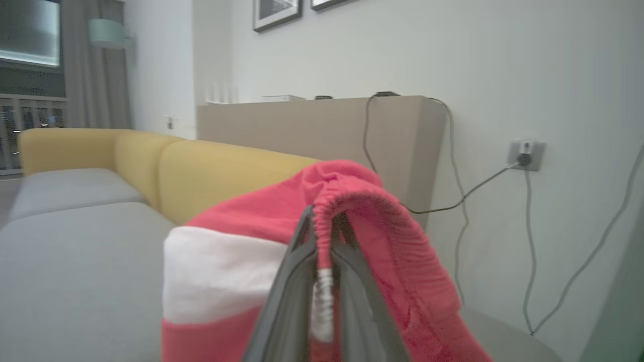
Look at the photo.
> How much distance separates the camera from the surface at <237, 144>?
It's about 136 cm away.
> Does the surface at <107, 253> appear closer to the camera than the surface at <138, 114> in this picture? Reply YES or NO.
YES
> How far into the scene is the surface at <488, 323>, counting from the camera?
Roughly 57 cm from the viewpoint.
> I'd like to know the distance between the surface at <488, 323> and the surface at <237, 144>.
Around 130 cm.
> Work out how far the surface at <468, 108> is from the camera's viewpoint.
Roughly 84 cm from the viewpoint.
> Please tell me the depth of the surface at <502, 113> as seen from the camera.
Close to 78 cm.
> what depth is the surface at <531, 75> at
Roughly 73 cm.
